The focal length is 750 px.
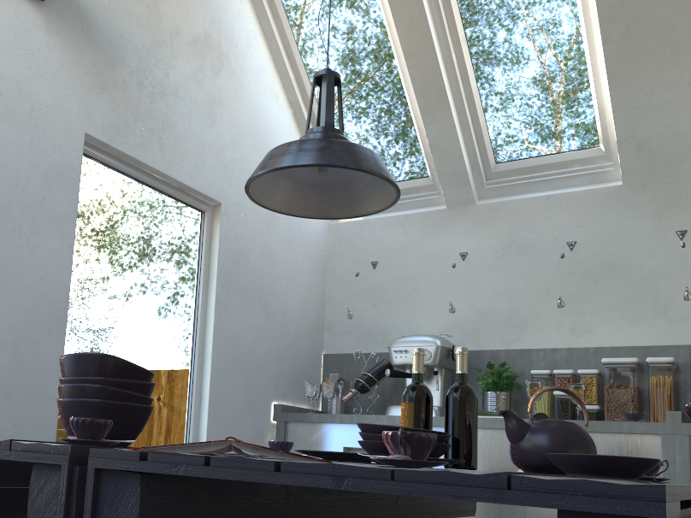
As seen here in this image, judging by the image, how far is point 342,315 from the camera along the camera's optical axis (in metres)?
4.87

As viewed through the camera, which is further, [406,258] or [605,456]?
[406,258]

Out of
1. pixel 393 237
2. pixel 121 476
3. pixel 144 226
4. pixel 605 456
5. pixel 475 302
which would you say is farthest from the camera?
pixel 393 237

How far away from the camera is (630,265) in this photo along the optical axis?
4.14 meters

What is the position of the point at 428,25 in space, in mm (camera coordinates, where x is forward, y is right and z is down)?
(4167, 438, -1216)

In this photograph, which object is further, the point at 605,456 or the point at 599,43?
the point at 599,43

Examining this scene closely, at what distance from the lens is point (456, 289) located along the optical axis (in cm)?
456

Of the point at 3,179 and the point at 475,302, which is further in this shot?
the point at 475,302

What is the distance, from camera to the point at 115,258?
3382mm

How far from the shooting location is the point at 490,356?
435cm

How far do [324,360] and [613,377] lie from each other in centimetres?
175

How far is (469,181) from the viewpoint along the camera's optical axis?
4574mm

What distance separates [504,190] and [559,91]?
62cm

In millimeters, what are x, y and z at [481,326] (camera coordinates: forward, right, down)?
(4426, 779, 399)

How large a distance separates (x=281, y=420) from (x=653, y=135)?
247 cm

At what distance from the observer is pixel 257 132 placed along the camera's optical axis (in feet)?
14.5

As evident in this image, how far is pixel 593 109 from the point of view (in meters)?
4.30

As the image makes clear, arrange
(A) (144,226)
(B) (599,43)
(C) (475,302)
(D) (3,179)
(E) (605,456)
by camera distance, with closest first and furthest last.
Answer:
1. (E) (605,456)
2. (D) (3,179)
3. (A) (144,226)
4. (B) (599,43)
5. (C) (475,302)

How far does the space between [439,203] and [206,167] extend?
1.57m

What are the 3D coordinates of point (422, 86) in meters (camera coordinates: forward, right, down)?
(4.36, 0.42, -0.95)

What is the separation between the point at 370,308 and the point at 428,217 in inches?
26.1

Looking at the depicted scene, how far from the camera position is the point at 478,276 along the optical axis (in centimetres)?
452

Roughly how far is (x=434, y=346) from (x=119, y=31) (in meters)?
2.23
